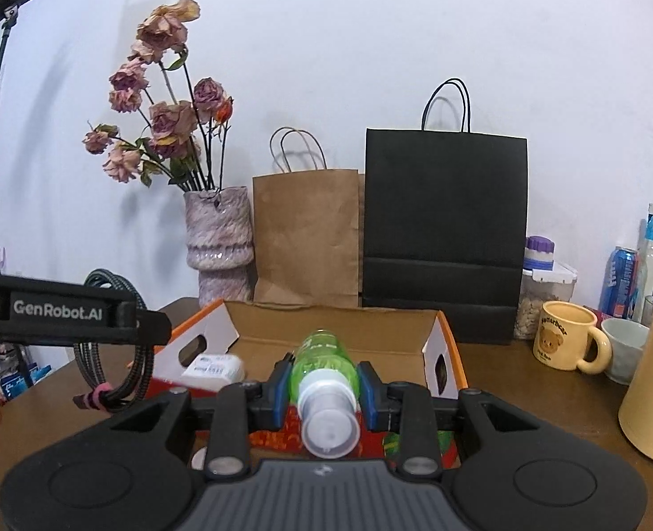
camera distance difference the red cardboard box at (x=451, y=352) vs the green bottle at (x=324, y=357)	0.194 m
